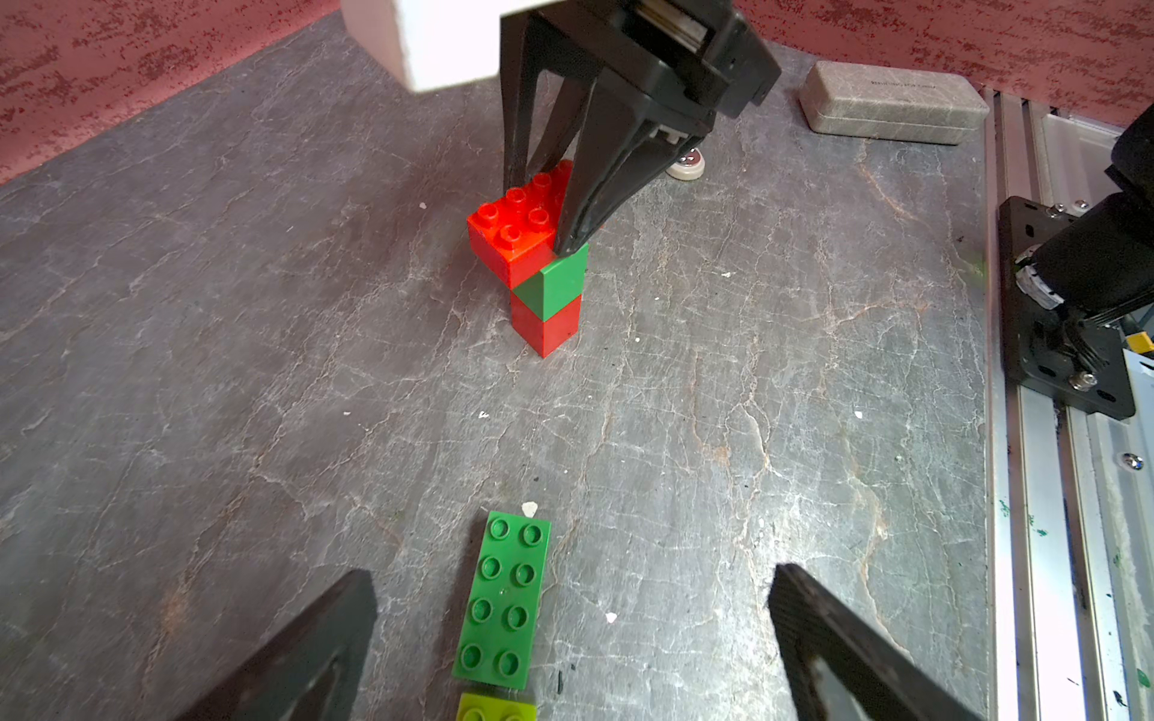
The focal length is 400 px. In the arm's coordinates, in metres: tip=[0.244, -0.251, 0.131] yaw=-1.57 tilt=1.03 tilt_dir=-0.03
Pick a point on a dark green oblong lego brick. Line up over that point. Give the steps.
Dark green oblong lego brick: pixel (555, 286)
Where the gripper would land: (561, 609)
Gap right in the image: about -0.006 m
Gap up in the image: about 0.138 m
Image right, in the arm's axes = (cos(yaw), sin(yaw)) = (cos(-1.57), sin(-1.57)) = (0.001, -1.000)
Image up, in the arm's axes = (-sin(yaw), cos(yaw)) = (1.000, 0.001)
Move = gap right * image right + gap up * image up = -0.006 * (0.001, -1.000) + 0.138 * (1.000, 0.001) = (0.138, 0.006) m
Target = tip + move = (0.244, -0.251) + (0.138, 0.006) = (0.382, -0.245) m
Length of the move = sqrt(0.138^2 + 0.006^2) = 0.138 m
Lined up to begin with (within 0.02 m)? 0.138 >= 0.02, so no
